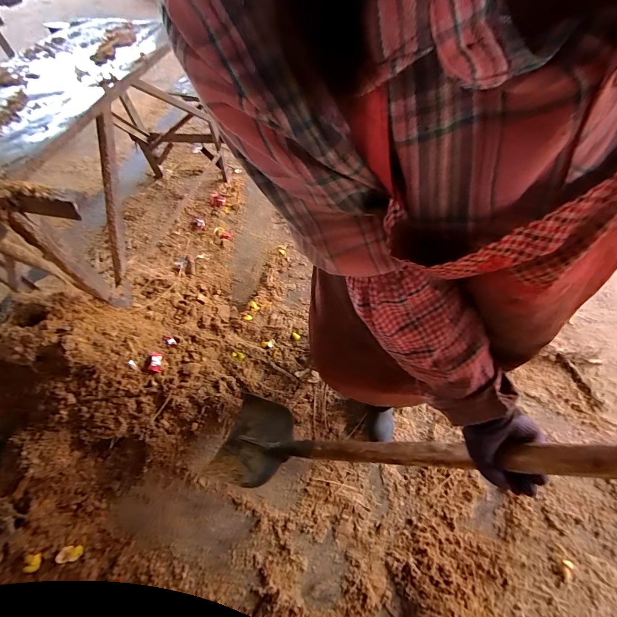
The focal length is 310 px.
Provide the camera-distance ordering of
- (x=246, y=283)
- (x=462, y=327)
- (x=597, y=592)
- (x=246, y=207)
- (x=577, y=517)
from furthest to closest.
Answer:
1. (x=246, y=207)
2. (x=246, y=283)
3. (x=577, y=517)
4. (x=597, y=592)
5. (x=462, y=327)

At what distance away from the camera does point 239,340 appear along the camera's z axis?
1.301 m

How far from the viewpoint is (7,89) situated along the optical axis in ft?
3.484

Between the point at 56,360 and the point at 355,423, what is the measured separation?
3.541 ft

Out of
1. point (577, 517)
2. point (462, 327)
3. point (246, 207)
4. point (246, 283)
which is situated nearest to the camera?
point (462, 327)

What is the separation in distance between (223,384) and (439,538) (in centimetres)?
86.5

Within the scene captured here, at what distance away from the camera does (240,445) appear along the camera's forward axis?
39.53 inches

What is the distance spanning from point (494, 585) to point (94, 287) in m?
1.562

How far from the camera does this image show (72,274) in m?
1.021

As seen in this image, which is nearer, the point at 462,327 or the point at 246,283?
the point at 462,327

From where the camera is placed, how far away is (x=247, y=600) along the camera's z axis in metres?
0.878

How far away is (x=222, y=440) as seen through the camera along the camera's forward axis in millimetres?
1103

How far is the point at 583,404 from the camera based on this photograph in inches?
45.66

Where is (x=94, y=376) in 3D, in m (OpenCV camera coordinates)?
(-0.733, 0.233, 1.061)

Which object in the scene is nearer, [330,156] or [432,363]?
[330,156]

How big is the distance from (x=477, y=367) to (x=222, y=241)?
152.1cm

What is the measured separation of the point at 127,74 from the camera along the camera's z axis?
110.3cm

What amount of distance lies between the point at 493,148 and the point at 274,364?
45.60 inches

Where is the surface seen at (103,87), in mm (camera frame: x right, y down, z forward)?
(-660, -714, 1001)

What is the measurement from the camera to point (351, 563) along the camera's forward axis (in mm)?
913

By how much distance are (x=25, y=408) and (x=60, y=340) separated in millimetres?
305

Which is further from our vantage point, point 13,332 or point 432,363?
point 13,332

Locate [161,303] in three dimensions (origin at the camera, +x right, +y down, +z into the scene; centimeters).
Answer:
(-63.1, -2.3, 133.4)
